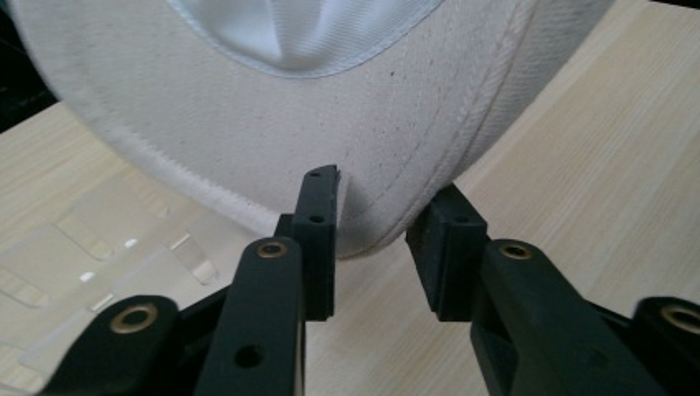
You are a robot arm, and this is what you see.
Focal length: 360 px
distance camera to the spot at (598,372): 45 millimeters
depth reading for the spot at (156,109): 170 millimeters
the spot at (416,187) / the spot at (444,170) distance: 8 millimeters
lens-to-spot at (430,180) distance: 88 millimeters
Euclidean the spot at (430,180)–the spot at (156,109): 144 millimeters
